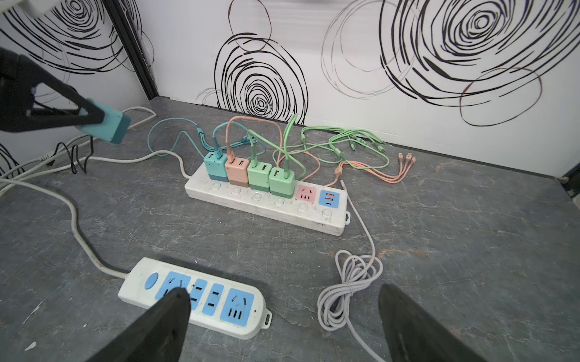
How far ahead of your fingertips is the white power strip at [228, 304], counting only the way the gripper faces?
3.8 in.
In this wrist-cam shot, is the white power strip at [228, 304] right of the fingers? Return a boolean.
False
